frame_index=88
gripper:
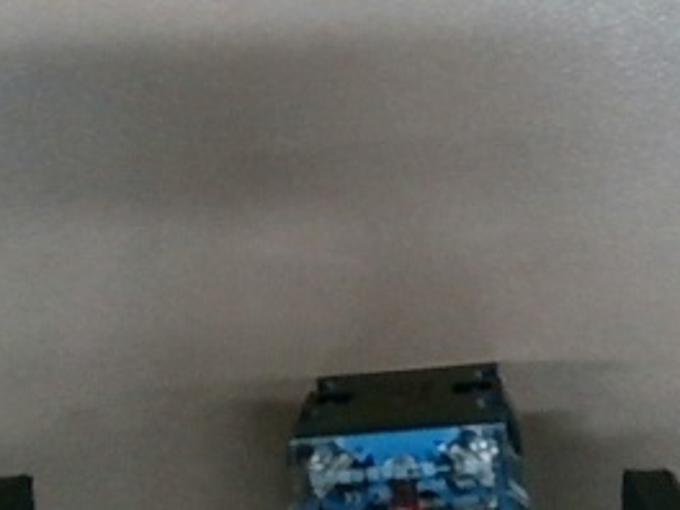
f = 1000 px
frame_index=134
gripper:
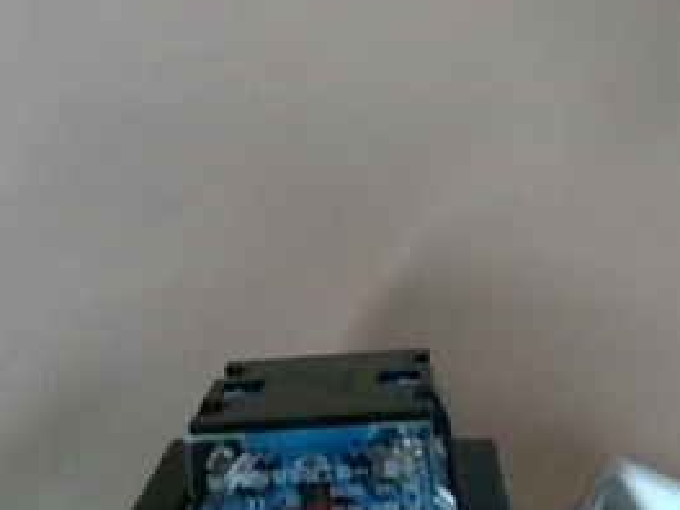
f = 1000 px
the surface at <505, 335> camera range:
14.1 inches
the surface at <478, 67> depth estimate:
12.7 inches
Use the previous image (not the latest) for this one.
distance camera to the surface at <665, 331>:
6.7 inches
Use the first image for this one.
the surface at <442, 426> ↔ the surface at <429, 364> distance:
0.9 inches
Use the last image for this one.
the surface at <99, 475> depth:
14.6 inches
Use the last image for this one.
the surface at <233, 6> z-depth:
12.3 inches
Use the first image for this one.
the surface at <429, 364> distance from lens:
7.0 inches
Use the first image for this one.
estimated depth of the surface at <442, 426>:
6.1 inches
